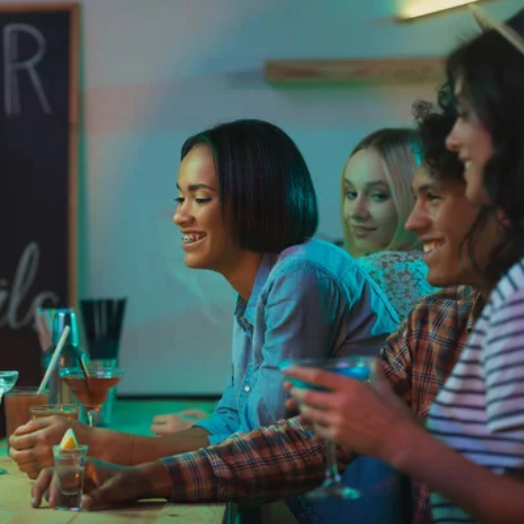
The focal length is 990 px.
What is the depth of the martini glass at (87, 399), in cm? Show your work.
Opposite edges: (60, 375), (121, 375)
Real size ~ 15.4 cm
Size in the image = 121 - 60 = 61 px
Distance from the camera = focal length * real size / size in the image = 990 * 15.4 / 61 = 249.9 cm
